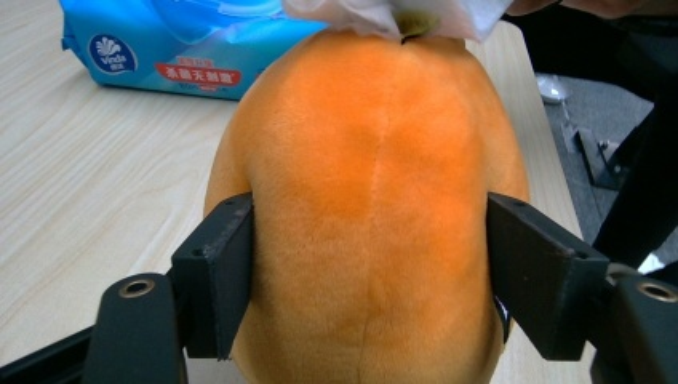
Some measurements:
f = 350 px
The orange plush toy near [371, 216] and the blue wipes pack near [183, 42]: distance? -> ~22 centimeters
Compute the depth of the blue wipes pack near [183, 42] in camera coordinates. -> ~23 centimeters
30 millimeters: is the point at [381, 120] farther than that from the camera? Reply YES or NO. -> YES
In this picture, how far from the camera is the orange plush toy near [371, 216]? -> ~7 centimeters
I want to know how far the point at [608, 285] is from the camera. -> ~6 centimeters
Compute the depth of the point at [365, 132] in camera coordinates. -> ~7 centimeters
